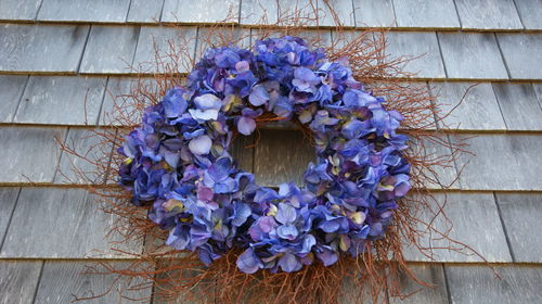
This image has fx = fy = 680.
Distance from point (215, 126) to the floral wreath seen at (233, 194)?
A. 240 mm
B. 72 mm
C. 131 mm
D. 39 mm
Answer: C. 131 mm
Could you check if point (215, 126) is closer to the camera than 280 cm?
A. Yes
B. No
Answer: A. Yes
